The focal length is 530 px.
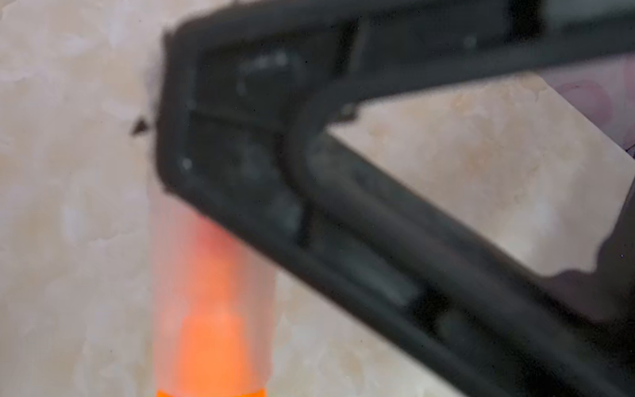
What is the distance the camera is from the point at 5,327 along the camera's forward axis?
0.789ft

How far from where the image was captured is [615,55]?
49 mm

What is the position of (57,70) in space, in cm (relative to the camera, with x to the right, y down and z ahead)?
(-17.3, -7.9, 32.9)

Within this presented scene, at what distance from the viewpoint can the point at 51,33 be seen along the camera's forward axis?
1.118 ft

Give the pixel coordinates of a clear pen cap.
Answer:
(215, 314)

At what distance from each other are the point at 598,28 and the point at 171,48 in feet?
0.12

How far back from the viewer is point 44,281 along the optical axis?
0.856 ft

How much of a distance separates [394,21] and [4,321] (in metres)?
0.26

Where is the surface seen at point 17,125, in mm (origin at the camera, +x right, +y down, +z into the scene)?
(-183, -42, 297)

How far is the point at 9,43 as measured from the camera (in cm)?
32.2

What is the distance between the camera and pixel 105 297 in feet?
0.90

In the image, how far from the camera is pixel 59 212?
283mm

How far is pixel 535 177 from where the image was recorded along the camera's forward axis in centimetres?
49.9
